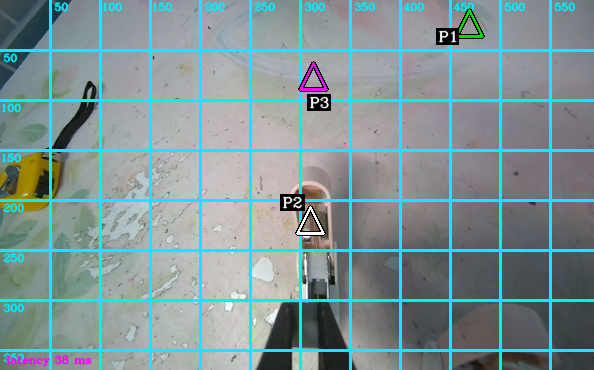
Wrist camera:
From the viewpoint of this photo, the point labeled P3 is eight inches away.
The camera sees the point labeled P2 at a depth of five inches.
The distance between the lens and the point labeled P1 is seven inches.
